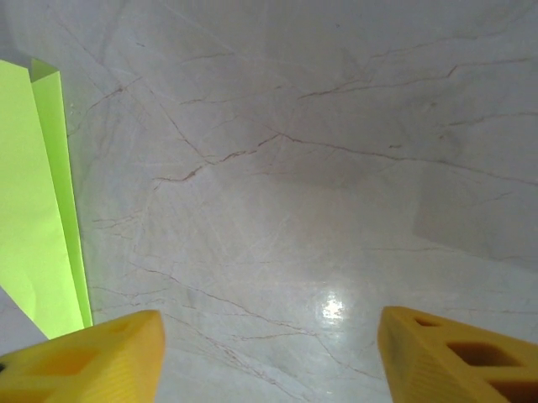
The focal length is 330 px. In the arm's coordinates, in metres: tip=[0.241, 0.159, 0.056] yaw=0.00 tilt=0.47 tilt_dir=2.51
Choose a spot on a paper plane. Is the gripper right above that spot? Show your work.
Paper plane: at (38, 202)
Where the gripper would land: (314, 267)
Error right in the image ≈ -0.147 m
Error up in the image ≈ 0.022 m
Image right, in the arm's axes = (cos(yaw), sin(yaw)) = (cos(0.00), sin(0.00)) = (1.000, 0.000)
Image up, in the arm's axes = (-sin(yaw), cos(yaw)) = (0.000, 1.000)
Move = error right × image right + error up × image up = -0.147 × (1.000, 0.000) + 0.022 × (0.000, 1.000) = (-0.147, 0.022) m
Target = tip + move = (0.241, 0.159) + (-0.147, 0.022) = (0.094, 0.181) m
Length of the move = √((-0.147)² + 0.022²) = 0.149 m
Lined up (within 0.02 m)? 0.149 ≥ 0.02, so no
